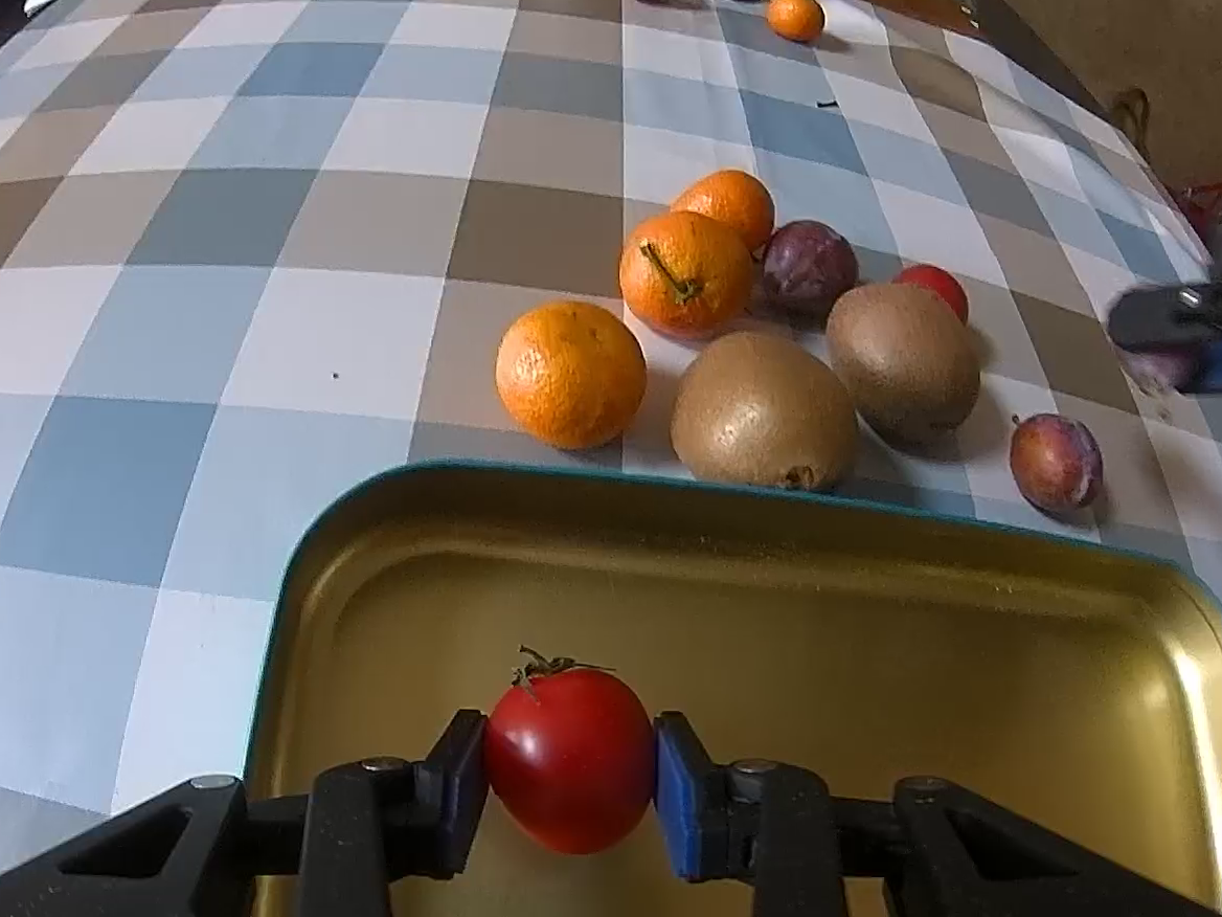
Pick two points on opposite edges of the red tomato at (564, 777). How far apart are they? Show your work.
Actual size ≈ 3.6 cm
Edge pixels: (546, 848), (595, 666)
Size in the image = √((595 − 546)² + (848 − 666)²) = 188 px
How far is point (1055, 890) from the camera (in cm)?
6.3
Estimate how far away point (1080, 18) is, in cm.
120.7
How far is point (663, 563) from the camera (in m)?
0.213
